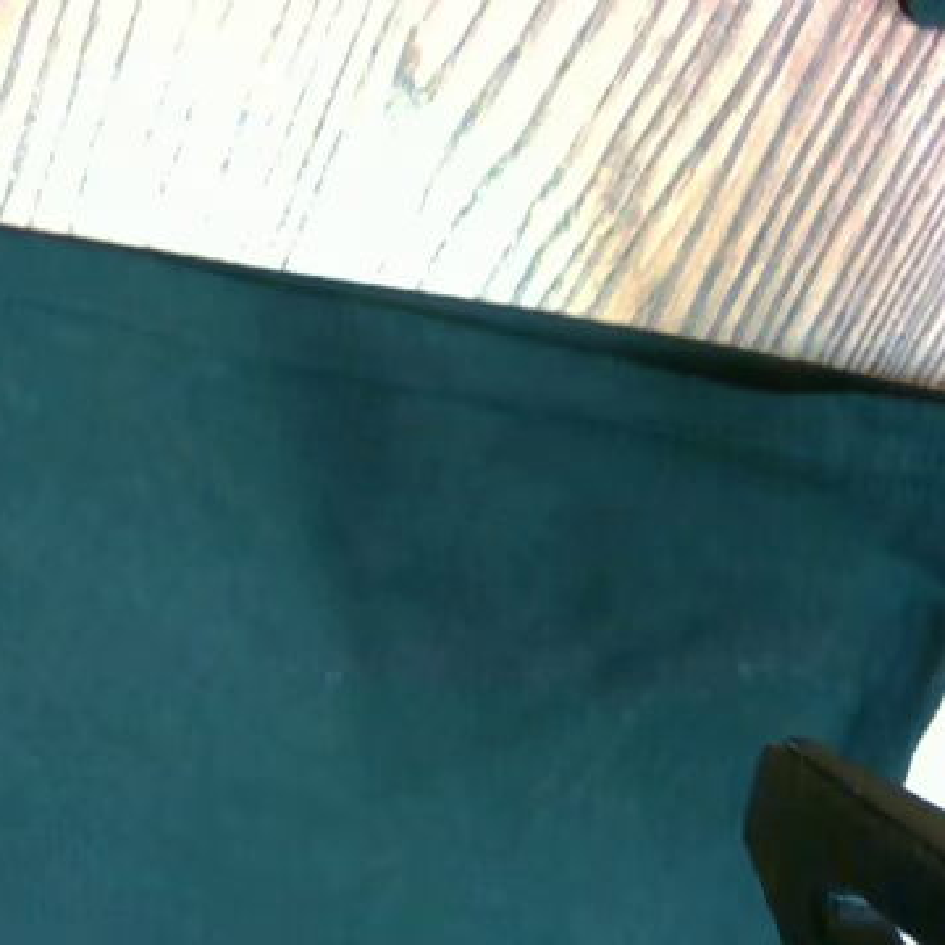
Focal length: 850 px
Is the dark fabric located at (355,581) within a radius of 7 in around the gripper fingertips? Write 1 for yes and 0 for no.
1

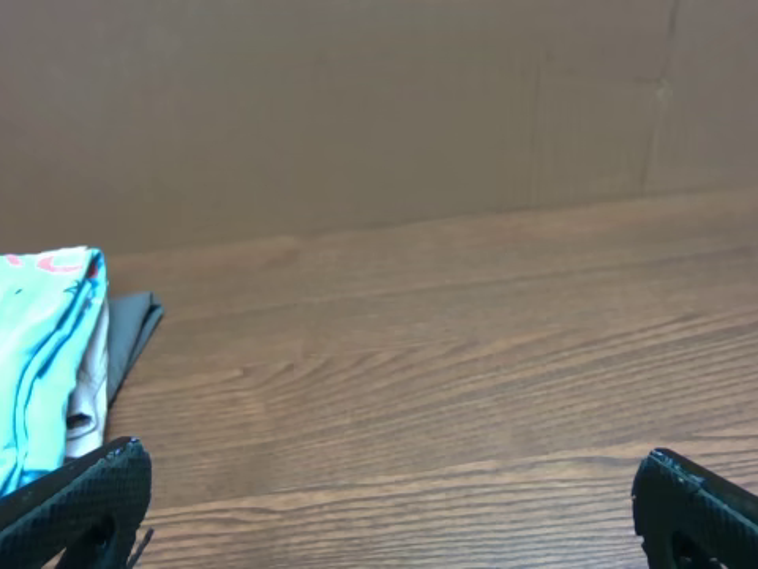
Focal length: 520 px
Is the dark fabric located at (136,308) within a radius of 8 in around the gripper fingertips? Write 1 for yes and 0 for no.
0

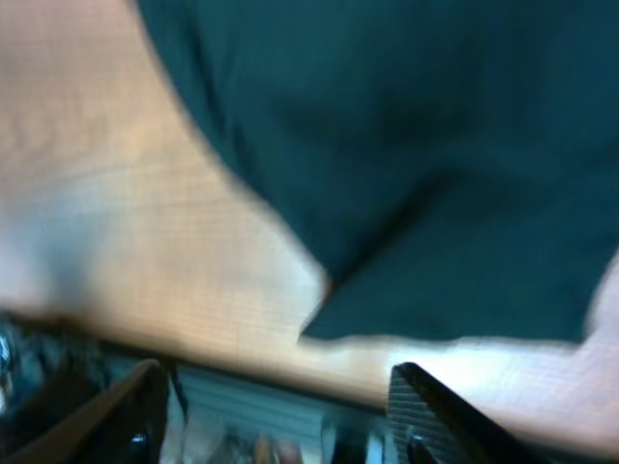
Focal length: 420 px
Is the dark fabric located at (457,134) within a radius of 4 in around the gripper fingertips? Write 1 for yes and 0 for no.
0

